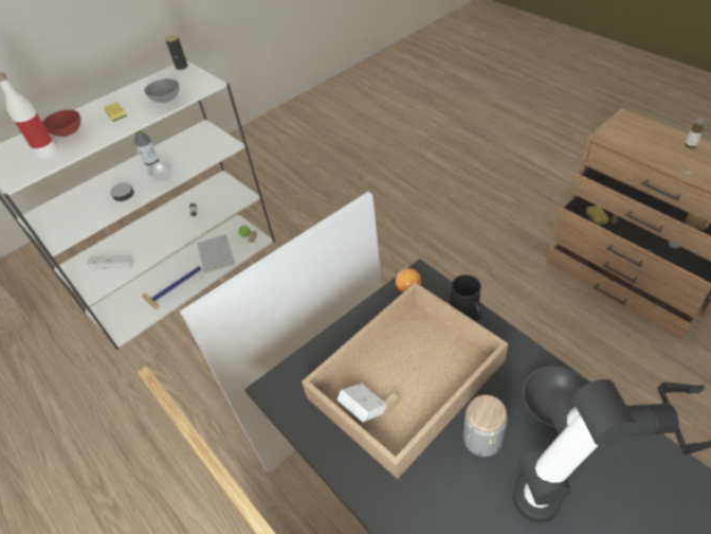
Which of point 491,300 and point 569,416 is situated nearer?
point 569,416

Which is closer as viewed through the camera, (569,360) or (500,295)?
(569,360)

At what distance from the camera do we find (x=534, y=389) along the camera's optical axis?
133.5 centimetres

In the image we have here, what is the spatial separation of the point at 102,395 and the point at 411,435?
170.7 centimetres

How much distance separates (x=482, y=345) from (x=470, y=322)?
2.87 inches

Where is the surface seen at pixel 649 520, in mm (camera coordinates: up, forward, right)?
(-519, 1124, 601)

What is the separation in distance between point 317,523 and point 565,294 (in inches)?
58.11

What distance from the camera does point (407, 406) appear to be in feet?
4.45

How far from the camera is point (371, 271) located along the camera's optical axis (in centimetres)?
193.4

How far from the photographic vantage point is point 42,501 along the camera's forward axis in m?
2.23

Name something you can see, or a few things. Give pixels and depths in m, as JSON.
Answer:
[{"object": "box", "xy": [362, 402], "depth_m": 1.312}, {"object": "jar", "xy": [485, 425], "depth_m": 1.170}, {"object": "mug", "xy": [467, 288], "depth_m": 1.526}]

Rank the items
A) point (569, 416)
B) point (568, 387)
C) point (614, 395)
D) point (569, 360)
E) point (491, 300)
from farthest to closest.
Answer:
point (491, 300) > point (569, 360) > point (568, 387) > point (569, 416) > point (614, 395)

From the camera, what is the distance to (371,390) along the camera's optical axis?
1.40 metres

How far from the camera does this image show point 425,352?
1.45 metres

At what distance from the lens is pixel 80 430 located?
7.918 feet

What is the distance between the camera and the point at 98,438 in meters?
2.38

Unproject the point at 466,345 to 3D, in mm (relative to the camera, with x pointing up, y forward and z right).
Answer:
(-203, 1451, 285)

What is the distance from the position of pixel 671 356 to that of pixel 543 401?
4.431 feet
